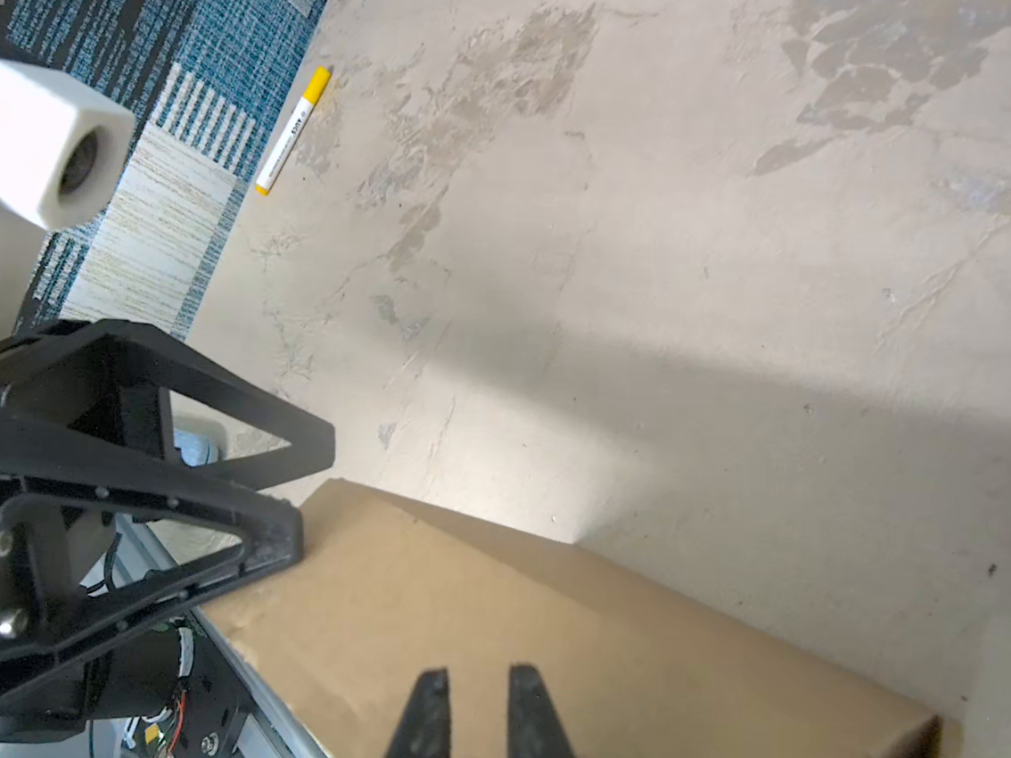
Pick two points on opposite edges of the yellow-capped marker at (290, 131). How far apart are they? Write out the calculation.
Real size: about 14.0 cm
Edge pixels: (258, 192), (325, 68)
Size in pixels = sqrt((325 - 258)^2 + (192 - 68)^2) = 141 px
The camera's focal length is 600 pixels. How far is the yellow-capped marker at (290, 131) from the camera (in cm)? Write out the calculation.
Distance from the camera = focal length * real size / size in pixels = 600 * 14.0 / 141 = 59.6 cm
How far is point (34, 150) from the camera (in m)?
0.144
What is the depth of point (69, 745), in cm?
55.3
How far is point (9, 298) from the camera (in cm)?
18.1
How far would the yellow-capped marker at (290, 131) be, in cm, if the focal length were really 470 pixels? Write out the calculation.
Distance from the camera = focal length * real size / size in pixels = 470 * 14.0 / 141 = 46.7 cm
